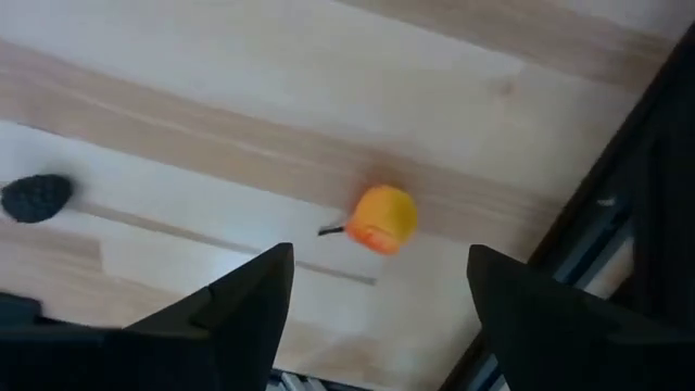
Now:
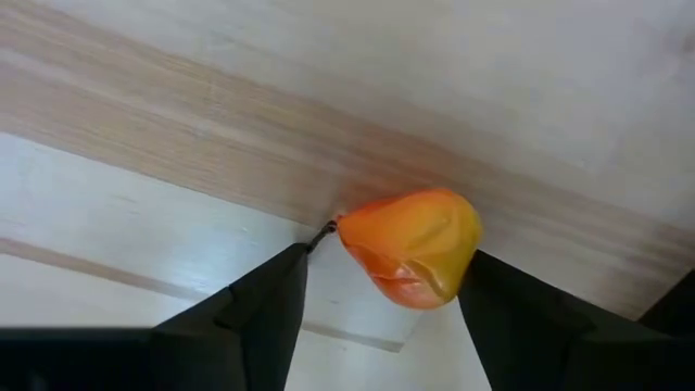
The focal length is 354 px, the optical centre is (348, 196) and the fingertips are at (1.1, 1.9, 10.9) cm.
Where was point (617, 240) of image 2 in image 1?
[505, 204]
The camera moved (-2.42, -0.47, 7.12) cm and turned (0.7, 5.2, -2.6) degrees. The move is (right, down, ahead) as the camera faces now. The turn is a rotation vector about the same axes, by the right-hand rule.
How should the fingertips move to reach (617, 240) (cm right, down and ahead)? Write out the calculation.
In image 1: (505, 204)
Lens distortion: small
Corrected for the turn = (505, 204) rotated by (-0.7, -5.2, 2.6) degrees = (467, 214)
Disparity in x = 467 - 617 = -150 px
Pixels from centre = 467 - 348 = 119 px
Depth = (focal length * move right - pixels from centre * move ahead) / disparity = (354 * (-2.42) - 119 * 7.12) / (-150) = (-856.68 - 847.28) / (-150) = -1703.96 / (-150) = 11.4 cm
Right of the camera = (x - centre x) * depth / focal length = (617 - 348) * 11.4 / 354 = 8.7 cm
Down from the camera = (y - centre y) * depth / focal length = (240 - 196) * 11.4 / 354 = 1.4 cm
From the fingertips = (right, down, depth) - fingertips = (8.7, 1.4, 11.4) - (1.1, 1.9, 10.9) = (7.6, -0.5, 0.5) cm
If I closed now, would that point be between the fingertips? no
